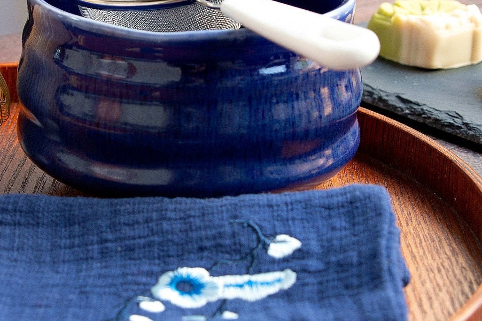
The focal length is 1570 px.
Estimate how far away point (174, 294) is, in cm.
48.2
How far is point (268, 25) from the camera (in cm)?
49.6
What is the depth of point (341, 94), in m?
0.534
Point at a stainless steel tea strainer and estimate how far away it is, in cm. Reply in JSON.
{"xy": [209, 0], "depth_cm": 56.0}
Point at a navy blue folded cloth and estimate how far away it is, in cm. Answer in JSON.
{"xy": [168, 282], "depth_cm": 48.7}
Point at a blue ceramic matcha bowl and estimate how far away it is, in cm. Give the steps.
Position in the image: (183, 97)
Edge pixels: (17, 95), (358, 103)
Size in the image = √((358 − 17)² + (103 − 95)²) = 341 px
Actual size ≈ 11.5 cm
Depth = focal length × actual size ÷ size in the image = 1570 × 11.5 ÷ 341 = 52.9 cm
